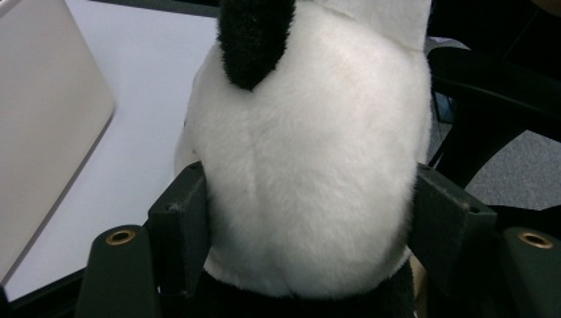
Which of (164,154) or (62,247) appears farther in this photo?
(164,154)

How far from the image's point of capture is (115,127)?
30.8 cm

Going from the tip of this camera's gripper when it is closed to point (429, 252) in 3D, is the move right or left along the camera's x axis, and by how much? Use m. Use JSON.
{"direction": "right", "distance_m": 0.033}

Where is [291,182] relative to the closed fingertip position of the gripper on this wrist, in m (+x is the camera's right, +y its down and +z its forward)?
(-0.007, -0.001, -0.033)

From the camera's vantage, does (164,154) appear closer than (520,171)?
Yes

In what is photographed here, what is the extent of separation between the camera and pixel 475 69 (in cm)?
35.7

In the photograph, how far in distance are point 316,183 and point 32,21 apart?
0.787 feet

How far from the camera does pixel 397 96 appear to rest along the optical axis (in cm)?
9.2

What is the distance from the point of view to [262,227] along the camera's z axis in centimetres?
8.3

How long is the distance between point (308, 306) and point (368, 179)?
4.3cm

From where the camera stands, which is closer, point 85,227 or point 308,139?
point 308,139

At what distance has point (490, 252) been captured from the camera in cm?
6.9

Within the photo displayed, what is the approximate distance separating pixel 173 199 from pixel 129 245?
15 mm

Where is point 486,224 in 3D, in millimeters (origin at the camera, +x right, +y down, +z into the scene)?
(49, 16, 68)

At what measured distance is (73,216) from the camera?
0.834 feet

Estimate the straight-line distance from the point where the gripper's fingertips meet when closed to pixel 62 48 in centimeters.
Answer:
23.8

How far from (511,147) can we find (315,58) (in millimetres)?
1499

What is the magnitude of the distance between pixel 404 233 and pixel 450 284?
0.018 m

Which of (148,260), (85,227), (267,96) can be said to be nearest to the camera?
(148,260)

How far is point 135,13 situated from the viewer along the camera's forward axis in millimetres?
414

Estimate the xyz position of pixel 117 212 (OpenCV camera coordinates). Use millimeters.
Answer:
(-149, 48, 259)

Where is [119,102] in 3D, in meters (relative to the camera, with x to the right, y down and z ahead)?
(-0.184, -0.065, 0.326)

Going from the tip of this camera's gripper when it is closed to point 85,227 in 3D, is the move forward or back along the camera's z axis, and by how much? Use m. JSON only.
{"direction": "forward", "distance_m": 0.136}

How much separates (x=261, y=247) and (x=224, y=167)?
2.6 centimetres

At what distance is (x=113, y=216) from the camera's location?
0.257 meters

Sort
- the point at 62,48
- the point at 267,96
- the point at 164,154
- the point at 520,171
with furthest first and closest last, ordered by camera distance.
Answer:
the point at 520,171 > the point at 164,154 > the point at 62,48 > the point at 267,96

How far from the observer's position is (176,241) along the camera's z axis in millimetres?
71
